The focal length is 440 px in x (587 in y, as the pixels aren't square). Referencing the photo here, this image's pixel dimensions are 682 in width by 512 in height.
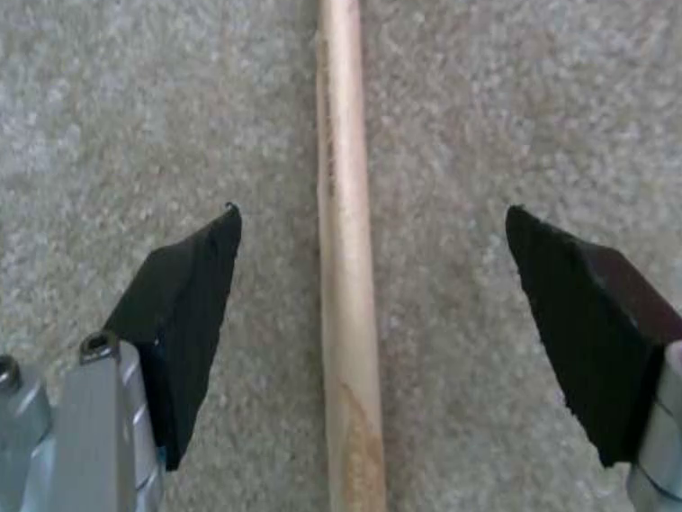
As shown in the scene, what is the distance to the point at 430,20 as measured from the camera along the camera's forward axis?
0.450 feet

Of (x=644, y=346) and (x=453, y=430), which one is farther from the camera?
(x=453, y=430)

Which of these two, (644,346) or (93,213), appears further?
(93,213)

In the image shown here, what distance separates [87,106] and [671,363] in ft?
0.524

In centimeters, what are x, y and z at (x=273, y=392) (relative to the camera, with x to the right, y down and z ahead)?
(-2.1, 3.1, 13.3)

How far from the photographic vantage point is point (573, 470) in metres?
0.129

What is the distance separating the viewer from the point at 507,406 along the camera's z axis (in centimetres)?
13.1

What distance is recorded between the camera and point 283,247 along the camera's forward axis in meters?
0.135

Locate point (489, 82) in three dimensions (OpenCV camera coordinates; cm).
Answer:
(4.7, -4.1, 13.5)

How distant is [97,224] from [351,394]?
88 mm

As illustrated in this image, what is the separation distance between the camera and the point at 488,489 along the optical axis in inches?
5.12

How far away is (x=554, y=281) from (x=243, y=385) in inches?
3.55

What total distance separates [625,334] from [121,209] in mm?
137

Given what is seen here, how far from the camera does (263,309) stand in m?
0.135

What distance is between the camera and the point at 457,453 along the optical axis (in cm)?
13.1

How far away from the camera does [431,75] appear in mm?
136

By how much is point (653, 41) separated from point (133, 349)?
0.519ft

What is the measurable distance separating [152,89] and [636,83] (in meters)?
0.151

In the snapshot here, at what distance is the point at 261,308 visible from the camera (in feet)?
0.442

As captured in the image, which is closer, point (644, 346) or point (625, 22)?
point (644, 346)

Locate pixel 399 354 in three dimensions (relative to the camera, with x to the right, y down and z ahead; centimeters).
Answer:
(1.8, 2.2, 13.3)
